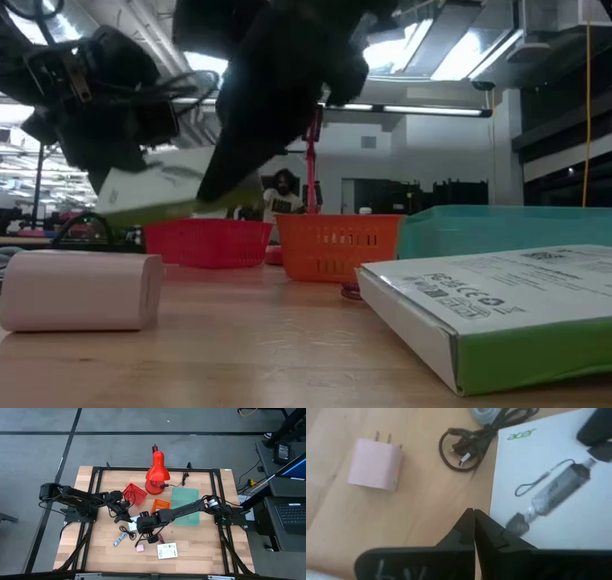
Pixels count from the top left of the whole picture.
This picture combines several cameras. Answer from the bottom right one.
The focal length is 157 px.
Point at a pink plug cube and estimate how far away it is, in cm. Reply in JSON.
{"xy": [375, 465], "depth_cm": 14.2}
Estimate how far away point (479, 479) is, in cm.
17.7
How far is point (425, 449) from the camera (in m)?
0.175
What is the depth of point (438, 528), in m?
0.167
